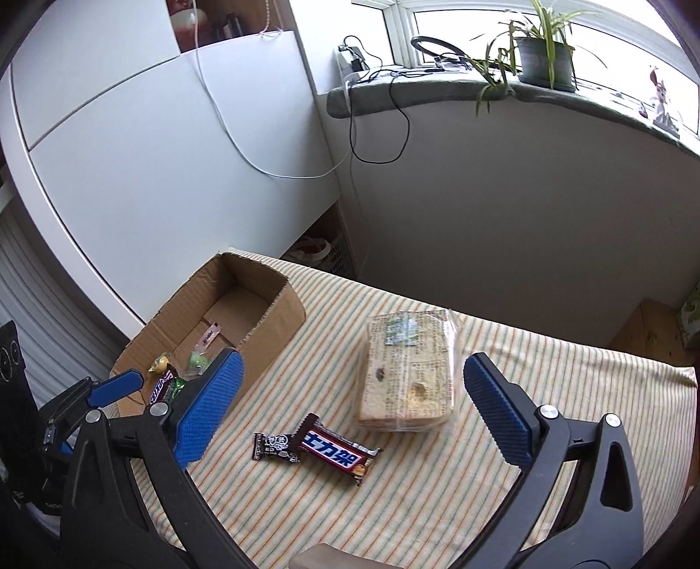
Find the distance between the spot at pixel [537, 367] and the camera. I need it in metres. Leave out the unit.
0.208
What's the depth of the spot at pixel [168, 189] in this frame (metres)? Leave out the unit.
0.368
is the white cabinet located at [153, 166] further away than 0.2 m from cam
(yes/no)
yes
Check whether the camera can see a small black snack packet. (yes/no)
yes
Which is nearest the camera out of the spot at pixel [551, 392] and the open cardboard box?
spot at pixel [551, 392]
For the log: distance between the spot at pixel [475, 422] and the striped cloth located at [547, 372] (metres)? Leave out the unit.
0.090
